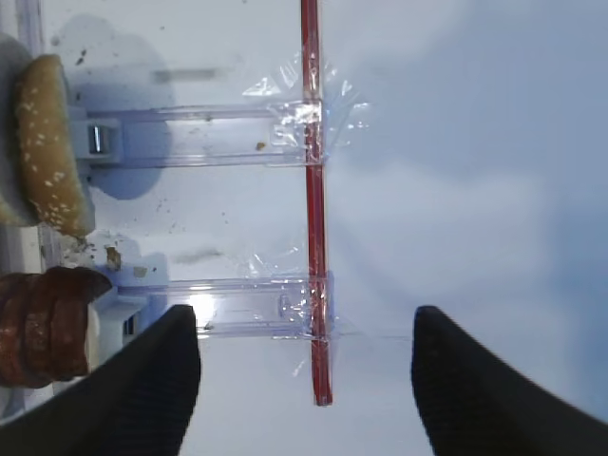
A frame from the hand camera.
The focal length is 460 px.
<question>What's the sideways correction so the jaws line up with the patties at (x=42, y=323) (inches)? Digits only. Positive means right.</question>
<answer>-5</answer>
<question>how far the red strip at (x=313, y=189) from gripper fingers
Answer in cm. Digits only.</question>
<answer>17</answer>
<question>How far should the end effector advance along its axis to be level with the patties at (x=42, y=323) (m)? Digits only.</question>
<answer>0.10</answer>
